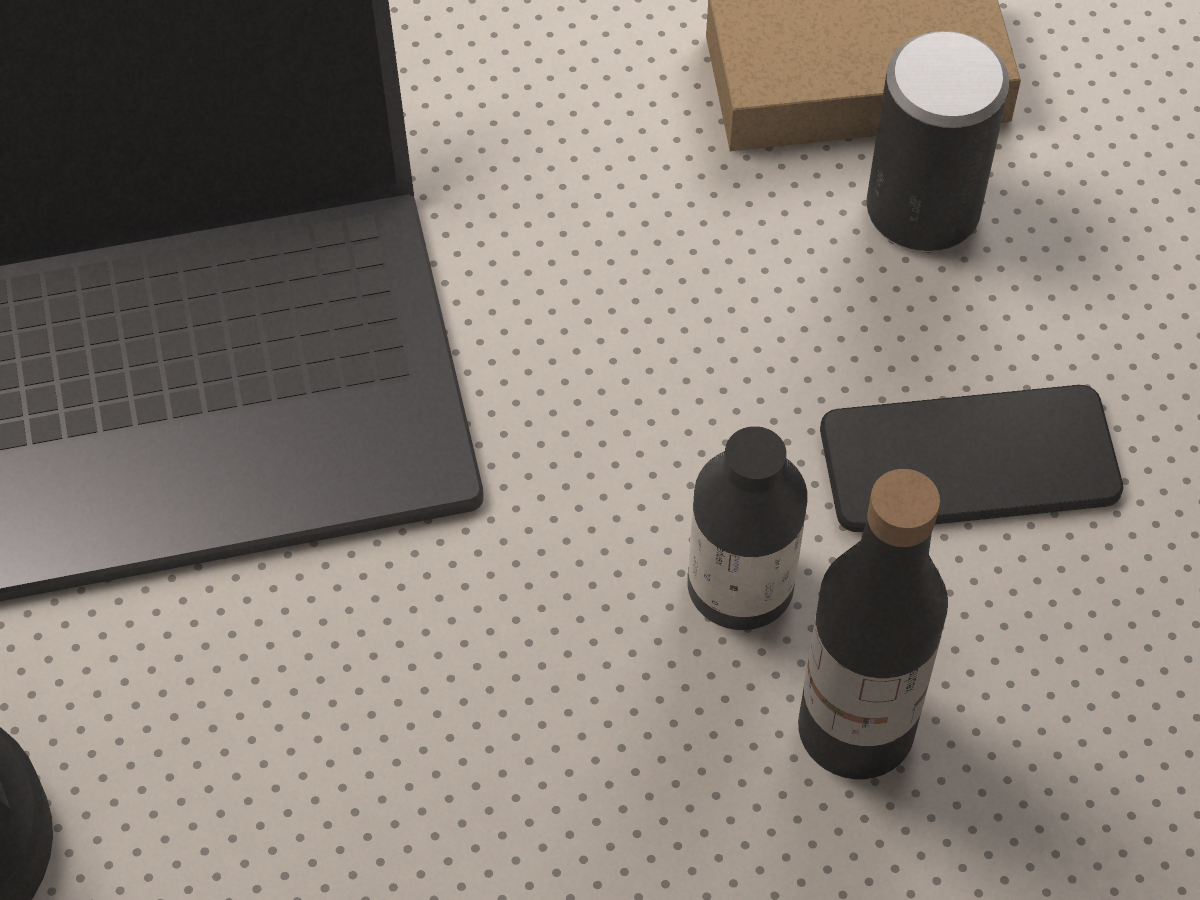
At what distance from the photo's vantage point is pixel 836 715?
127.3 cm

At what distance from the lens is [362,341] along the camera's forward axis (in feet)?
4.742

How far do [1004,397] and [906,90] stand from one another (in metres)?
0.177

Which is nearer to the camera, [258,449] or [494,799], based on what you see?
[494,799]

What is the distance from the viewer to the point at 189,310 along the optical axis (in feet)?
4.778

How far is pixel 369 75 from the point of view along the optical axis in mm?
1444

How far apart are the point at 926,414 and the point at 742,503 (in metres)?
0.190

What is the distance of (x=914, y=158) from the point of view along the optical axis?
142.4 centimetres

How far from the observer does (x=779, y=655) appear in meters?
1.362

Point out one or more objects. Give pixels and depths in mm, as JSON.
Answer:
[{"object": "bottle", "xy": [876, 635], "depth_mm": 1200}]

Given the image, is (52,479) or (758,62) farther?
(758,62)

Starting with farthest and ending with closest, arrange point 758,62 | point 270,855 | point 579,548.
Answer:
point 758,62 → point 579,548 → point 270,855

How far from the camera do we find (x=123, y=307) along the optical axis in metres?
1.456

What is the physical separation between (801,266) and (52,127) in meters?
0.423

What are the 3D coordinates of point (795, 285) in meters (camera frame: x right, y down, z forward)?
(0.111, -0.093, 1.483)

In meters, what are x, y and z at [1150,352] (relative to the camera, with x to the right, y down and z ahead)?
(0.307, -0.054, 1.462)

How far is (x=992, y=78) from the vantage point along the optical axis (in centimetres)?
140.6

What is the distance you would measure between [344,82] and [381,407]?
0.182 meters
